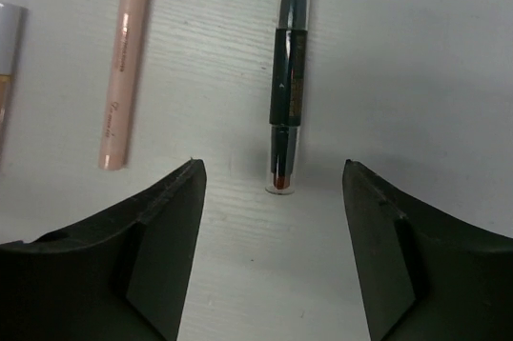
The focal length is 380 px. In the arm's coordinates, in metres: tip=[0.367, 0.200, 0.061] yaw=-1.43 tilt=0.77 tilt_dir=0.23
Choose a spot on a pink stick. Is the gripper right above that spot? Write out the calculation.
Pink stick: at (126, 46)
Spot straight below the gripper: (281, 148)
Offset right in the picture ≈ -0.084 m
Offset up in the picture ≈ 0.053 m
Picture right, in the arm's axes = (cos(yaw), sin(yaw)) = (cos(-1.43), sin(-1.43)) = (0.140, -0.990)
Picture up, in the arm's axes = (-sin(yaw), cos(yaw)) = (0.990, 0.140)
Move = offset right × picture right + offset up × picture up = -0.084 × (0.140, -0.990) + 0.053 × (0.990, 0.140) = (0.041, 0.091) m
Goal = tip + move = (0.367, 0.200) + (0.041, 0.091) = (0.408, 0.291) m
Distance to move = √(0.041² + 0.091²) = 0.100 m
Lined up (within 0.02 m)? 0.100 ≥ 0.02, so no
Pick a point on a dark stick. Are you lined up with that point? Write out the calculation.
Dark stick: at (288, 70)
Spot straight below the gripper: (281, 148)
Offset right in the picture ≈ 0.005 m
Offset up in the picture ≈ 0.040 m
Picture right, in the arm's axes = (cos(yaw), sin(yaw)) = (cos(-1.43), sin(-1.43)) = (0.140, -0.990)
Picture up, in the arm's axes = (-sin(yaw), cos(yaw)) = (0.990, 0.140)
Move = offset right × picture right + offset up × picture up = 0.005 × (0.140, -0.990) + 0.040 × (0.990, 0.140) = (0.040, 0.001) m
Goal = tip + move = (0.367, 0.200) + (0.040, 0.001) = (0.407, 0.201) m
Distance to move = √(0.040² + 0.001²) = 0.040 m
Lined up (within 0.02 m)? 0.040 ≥ 0.02, so no
